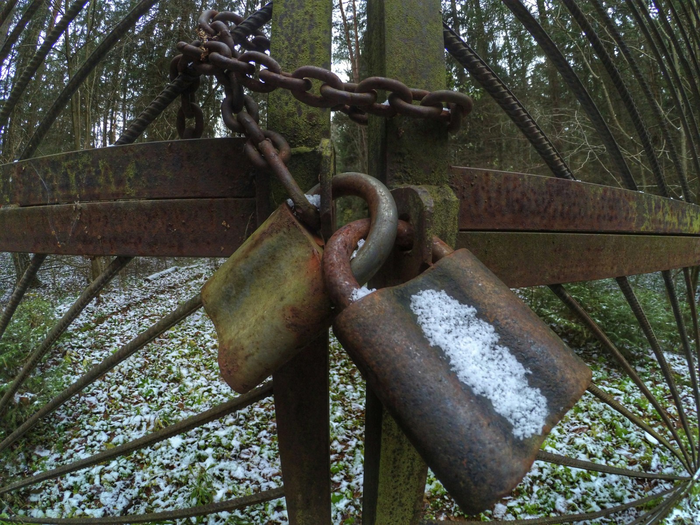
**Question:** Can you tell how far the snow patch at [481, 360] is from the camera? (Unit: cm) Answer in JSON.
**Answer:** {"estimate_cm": 15.6}

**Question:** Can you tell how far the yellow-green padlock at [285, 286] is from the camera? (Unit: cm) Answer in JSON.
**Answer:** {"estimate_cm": 17.4}

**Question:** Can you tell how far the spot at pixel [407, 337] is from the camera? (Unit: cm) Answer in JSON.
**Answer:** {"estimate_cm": 15.2}

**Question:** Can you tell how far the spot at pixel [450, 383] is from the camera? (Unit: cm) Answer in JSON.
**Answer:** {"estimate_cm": 14.9}

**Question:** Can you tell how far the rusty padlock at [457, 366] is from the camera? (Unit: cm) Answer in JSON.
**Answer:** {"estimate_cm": 15.3}

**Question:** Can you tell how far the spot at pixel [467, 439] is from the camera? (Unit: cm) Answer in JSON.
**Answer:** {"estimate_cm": 14.4}

